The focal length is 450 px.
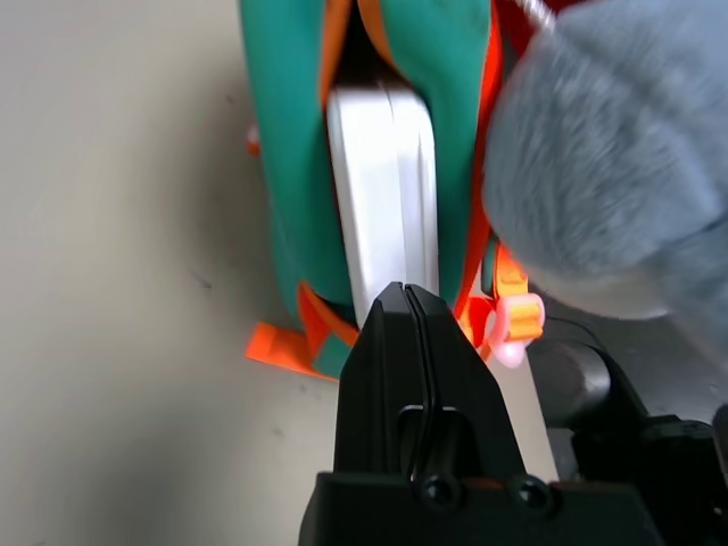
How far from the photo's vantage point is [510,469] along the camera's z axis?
0.244 ft

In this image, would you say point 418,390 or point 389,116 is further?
point 389,116

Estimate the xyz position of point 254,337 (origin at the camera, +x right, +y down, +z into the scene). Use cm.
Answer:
(-6.7, 3.7, 27.3)

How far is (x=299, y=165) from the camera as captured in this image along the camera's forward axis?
0.136 meters

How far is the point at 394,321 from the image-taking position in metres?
0.107

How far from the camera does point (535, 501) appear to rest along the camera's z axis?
6.3 centimetres

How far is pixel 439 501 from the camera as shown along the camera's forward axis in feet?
0.201

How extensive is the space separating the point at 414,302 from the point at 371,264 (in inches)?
0.91

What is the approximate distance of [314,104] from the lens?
0.133 metres

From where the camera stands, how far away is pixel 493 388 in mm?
90

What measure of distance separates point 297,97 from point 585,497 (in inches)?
4.75

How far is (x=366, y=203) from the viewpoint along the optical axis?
5.03 inches

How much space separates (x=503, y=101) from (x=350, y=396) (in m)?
0.097

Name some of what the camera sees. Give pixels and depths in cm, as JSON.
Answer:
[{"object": "white pencil case", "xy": [380, 195], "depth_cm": 12.8}]

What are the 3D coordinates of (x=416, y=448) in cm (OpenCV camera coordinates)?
(1.0, 3.3, 8.5)

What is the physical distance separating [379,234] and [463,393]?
5.8cm

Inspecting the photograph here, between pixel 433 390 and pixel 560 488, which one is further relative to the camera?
pixel 433 390
